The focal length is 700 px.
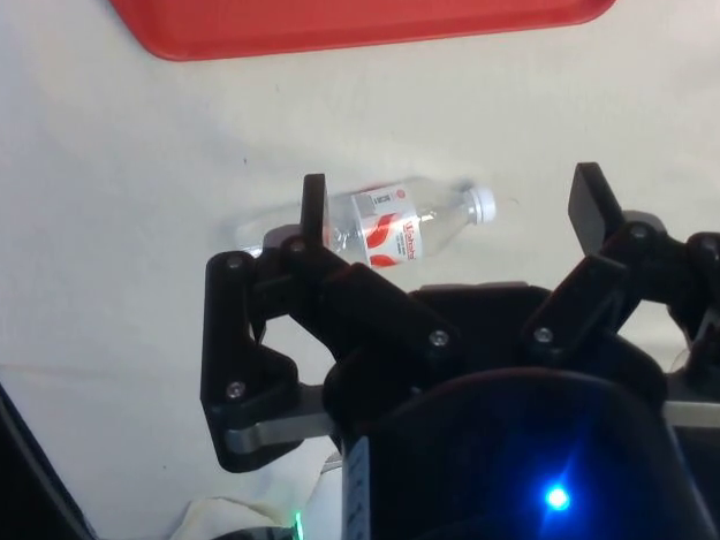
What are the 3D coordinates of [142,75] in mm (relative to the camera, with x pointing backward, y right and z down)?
(-518, -159, -142)

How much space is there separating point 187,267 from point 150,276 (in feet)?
0.114

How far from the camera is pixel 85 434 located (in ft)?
2.572

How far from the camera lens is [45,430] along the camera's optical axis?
767mm

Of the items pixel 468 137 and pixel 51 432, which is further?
pixel 51 432

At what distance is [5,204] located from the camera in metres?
0.569

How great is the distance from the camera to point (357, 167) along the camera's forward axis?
608 millimetres

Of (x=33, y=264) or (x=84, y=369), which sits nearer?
(x=33, y=264)

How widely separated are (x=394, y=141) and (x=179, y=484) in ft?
1.775

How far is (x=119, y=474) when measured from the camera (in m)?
0.848

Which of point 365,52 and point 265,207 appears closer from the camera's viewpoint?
point 365,52

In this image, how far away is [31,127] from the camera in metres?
0.529

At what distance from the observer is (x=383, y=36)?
1.693ft

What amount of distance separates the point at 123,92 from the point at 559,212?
16.16 inches

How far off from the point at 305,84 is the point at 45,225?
24.8cm

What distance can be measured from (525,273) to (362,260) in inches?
8.74

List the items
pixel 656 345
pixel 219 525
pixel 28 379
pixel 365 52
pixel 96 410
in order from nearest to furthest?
pixel 365 52, pixel 28 379, pixel 96 410, pixel 656 345, pixel 219 525

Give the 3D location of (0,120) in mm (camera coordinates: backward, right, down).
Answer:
(-521, -263, -110)

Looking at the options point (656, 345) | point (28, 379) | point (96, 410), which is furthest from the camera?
point (656, 345)

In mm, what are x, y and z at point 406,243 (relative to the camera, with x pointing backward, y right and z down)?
(-592, 39, -22)

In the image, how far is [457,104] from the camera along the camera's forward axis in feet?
1.917

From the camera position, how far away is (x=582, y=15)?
21.12 inches

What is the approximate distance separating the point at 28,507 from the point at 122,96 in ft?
1.992
